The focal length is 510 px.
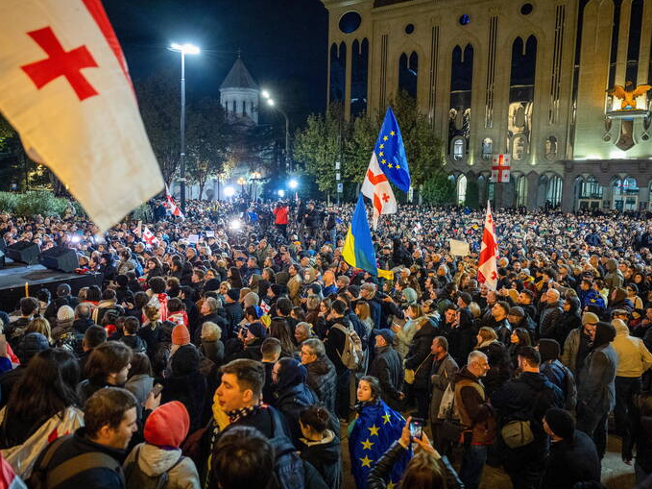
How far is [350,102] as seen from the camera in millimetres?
50529

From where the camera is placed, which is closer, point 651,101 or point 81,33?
point 81,33

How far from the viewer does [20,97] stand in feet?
6.53

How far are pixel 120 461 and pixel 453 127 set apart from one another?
158ft

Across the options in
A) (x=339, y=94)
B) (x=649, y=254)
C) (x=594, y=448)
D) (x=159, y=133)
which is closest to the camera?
(x=594, y=448)

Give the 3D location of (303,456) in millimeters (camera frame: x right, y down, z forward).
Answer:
(-147, 1396, 3339)

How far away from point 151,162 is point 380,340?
12.1 feet

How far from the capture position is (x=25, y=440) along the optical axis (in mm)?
2905

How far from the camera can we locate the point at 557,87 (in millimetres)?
42741

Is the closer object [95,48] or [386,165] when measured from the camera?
[95,48]

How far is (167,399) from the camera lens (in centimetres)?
410

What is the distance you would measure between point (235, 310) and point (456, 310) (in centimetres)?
318

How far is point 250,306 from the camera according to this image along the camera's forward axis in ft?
21.7

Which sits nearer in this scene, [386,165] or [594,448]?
[594,448]

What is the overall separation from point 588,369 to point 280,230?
15.7m

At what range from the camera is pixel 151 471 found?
2549 millimetres

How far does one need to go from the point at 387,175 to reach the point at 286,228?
35.5 feet

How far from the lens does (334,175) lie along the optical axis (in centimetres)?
4216

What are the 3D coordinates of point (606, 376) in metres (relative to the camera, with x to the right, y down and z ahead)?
(2.94, 1.38, 5.46)

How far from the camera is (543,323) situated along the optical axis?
7.44 metres

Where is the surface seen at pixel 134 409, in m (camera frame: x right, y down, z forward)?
(-0.98, 0.84, 2.55)

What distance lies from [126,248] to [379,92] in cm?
4070

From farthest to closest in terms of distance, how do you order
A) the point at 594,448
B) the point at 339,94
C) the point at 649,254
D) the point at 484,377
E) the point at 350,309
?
the point at 339,94 > the point at 649,254 > the point at 350,309 > the point at 484,377 > the point at 594,448
